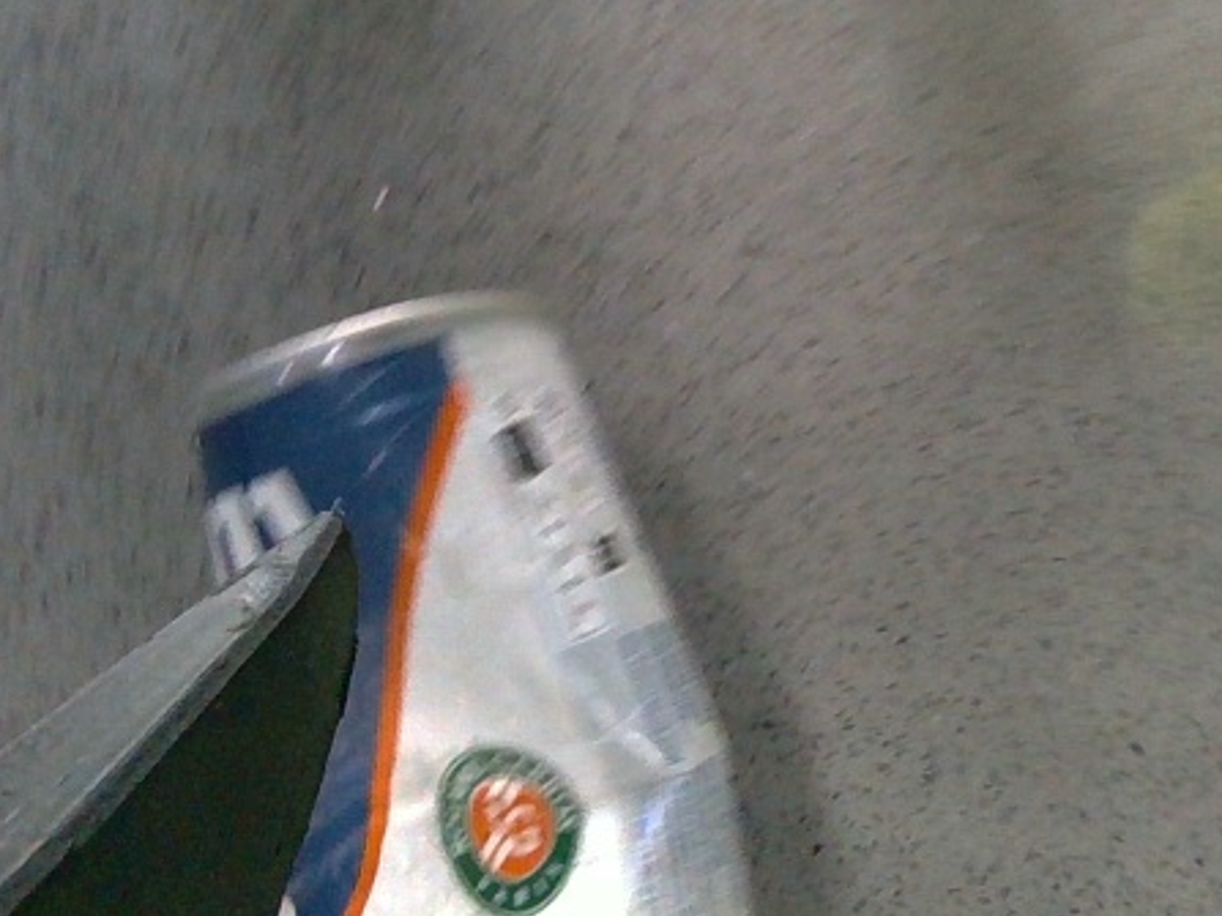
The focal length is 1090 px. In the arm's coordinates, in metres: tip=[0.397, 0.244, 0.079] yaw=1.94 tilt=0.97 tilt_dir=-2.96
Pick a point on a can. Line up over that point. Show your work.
Can: at (528, 772)
Spot straight below the gripper: (589, 663)
Gap right in the image ≈ -0.009 m
Gap up in the image ≈ -0.018 m
Image right, in the arm's axes = (cos(yaw), sin(yaw)) = (cos(1.94), sin(1.94)) = (-0.361, 0.933)
Image up, in the arm's axes = (-sin(yaw), cos(yaw)) = (-0.933, -0.361)
Move = gap right × image right + gap up × image up = -0.009 × (-0.361, 0.933) + (-0.018) × (-0.933, -0.361) = (0.020, -0.002) m
New position = tip + move = (0.397, 0.244) + (0.020, -0.002) = (0.417, 0.242) m
Distance to move = √(0.020² + (-0.002)²) = 0.02010 m
Lined up already (within 0.02 m)? 0.02010 ≥ 0.02, so no
